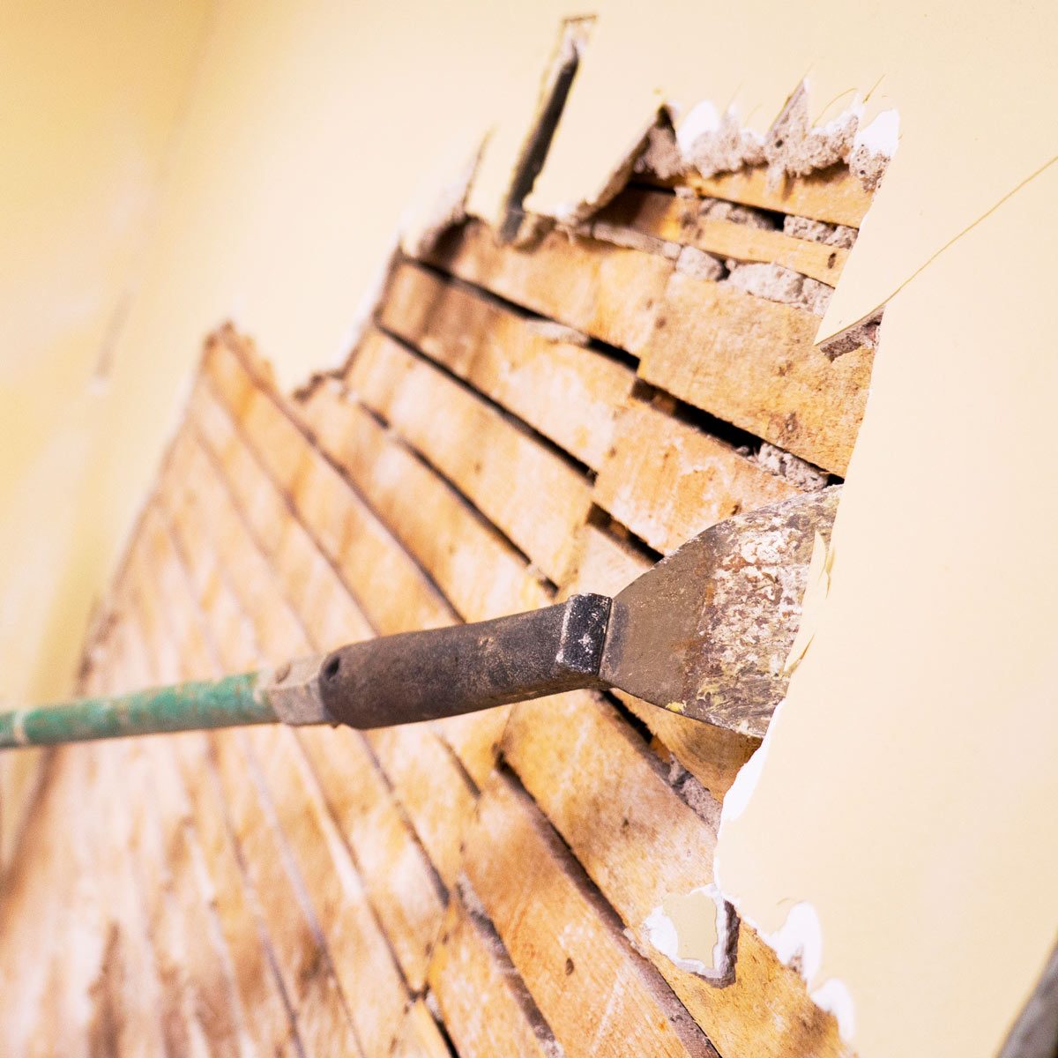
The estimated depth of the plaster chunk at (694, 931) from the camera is 51.0 cm.
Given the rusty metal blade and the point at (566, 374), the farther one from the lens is the point at (566, 374).
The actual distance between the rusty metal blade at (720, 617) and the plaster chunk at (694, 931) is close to 11.7 cm.
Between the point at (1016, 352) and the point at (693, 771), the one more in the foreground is the point at (1016, 352).
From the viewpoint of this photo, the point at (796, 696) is 47.6 cm away.
